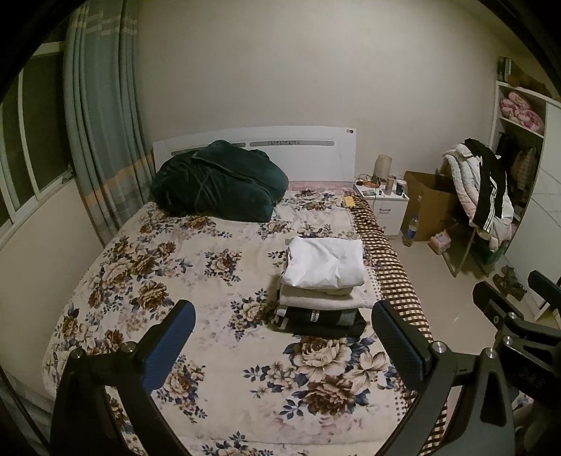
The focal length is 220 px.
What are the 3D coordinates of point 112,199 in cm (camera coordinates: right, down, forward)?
(-116.7, -25.4, 113.1)

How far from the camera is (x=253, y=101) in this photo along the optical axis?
137.8 cm

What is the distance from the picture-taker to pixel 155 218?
1.191 m

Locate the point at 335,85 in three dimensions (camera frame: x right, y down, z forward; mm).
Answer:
(420, -1154, 1304)

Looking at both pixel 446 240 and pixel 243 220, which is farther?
pixel 446 240

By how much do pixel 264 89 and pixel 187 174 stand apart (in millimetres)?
861

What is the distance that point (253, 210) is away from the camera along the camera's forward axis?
1.163 metres

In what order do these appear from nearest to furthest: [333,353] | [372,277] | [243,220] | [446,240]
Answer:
[333,353] < [372,277] < [243,220] < [446,240]

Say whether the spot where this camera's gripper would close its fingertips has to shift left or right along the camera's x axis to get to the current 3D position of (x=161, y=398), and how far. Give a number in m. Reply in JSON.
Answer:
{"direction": "left", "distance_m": 0.363}

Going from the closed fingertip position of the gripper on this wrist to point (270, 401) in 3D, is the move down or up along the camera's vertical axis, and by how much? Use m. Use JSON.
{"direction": "down", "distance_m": 0.426}

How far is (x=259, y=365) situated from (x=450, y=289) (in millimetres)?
1535

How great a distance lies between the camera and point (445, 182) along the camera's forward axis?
1575 millimetres

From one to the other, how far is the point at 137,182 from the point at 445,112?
110.47 inches

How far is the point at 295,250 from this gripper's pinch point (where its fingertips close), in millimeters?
505

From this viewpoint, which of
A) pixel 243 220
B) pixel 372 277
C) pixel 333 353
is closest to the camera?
pixel 333 353

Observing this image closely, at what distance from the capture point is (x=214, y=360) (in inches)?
22.32

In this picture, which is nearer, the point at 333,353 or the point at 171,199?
the point at 333,353

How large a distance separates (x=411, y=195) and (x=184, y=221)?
1.790m

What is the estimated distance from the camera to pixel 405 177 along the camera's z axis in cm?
169.7

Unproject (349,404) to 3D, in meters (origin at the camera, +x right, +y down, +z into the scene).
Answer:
(0.193, 0.472, 0.439)

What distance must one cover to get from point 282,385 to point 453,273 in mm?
1669

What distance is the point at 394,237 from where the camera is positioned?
68.56 inches

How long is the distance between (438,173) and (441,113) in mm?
625

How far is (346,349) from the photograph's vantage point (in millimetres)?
583

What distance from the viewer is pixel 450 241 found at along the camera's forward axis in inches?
58.69

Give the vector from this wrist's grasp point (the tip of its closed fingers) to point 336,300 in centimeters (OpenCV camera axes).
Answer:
(15.8, 14.8, 44.1)
